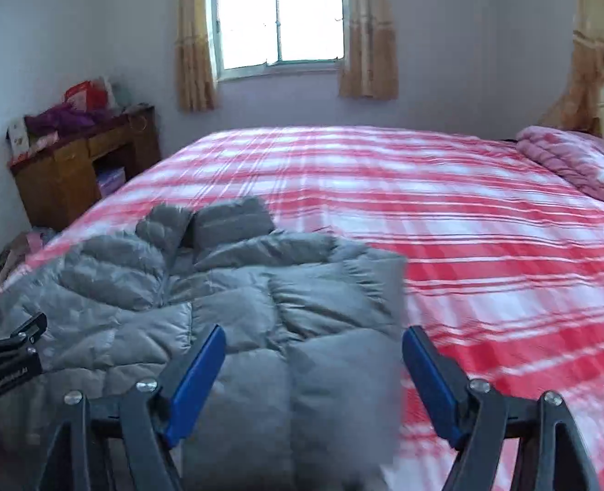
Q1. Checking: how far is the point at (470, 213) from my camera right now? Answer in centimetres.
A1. 41.4 centimetres

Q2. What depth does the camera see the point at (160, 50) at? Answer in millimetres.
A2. 1636 millimetres

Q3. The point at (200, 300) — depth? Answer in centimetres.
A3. 23.5 centimetres

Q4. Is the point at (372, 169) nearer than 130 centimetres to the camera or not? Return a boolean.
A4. True

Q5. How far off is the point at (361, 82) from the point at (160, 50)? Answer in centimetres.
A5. 159.6 centimetres

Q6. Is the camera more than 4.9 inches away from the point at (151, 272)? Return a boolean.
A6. True

